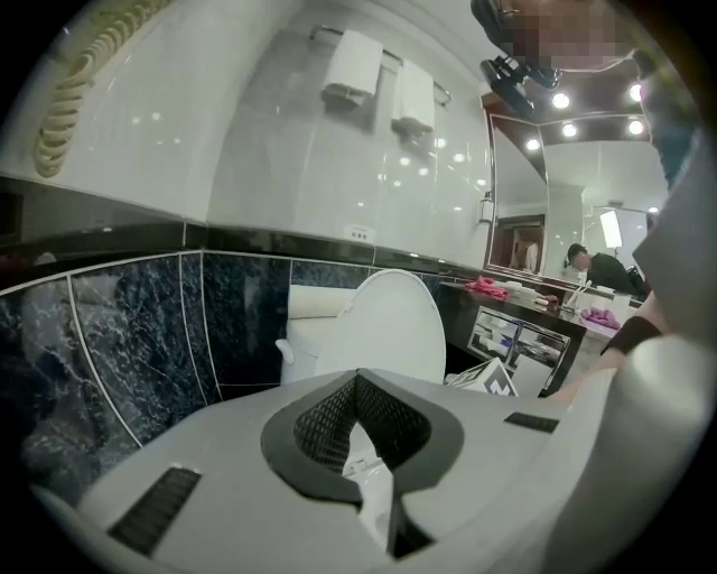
what depth is point [289, 376] at
Answer: 336 millimeters
What's the z-distance of point [388, 302] from the camera?
Answer: 337 millimeters
Out of point [306, 331] and point [436, 186], which one is the farther away?
Answer: Point [436, 186]
